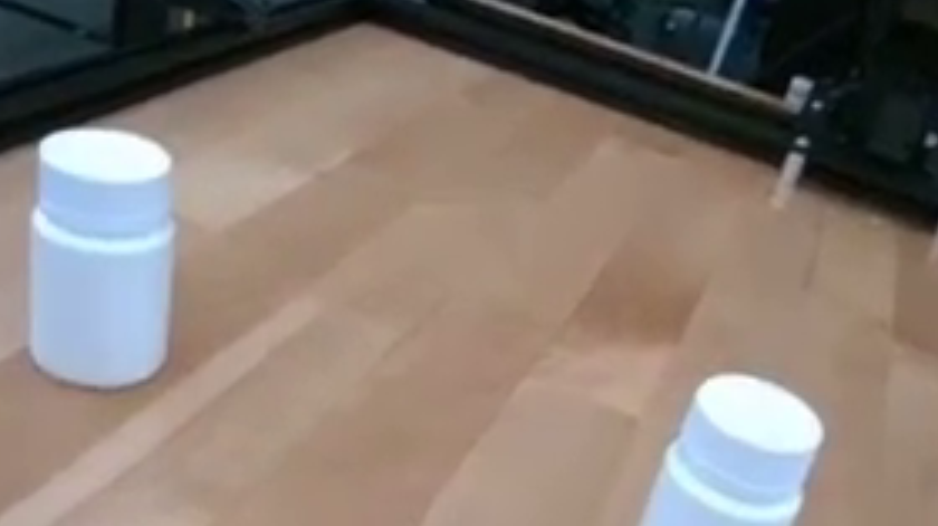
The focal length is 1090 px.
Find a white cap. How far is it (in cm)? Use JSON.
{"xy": [102, 165], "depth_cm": 31.2}
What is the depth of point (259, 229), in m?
0.455
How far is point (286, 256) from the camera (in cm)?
44.2
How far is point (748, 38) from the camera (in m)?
1.095
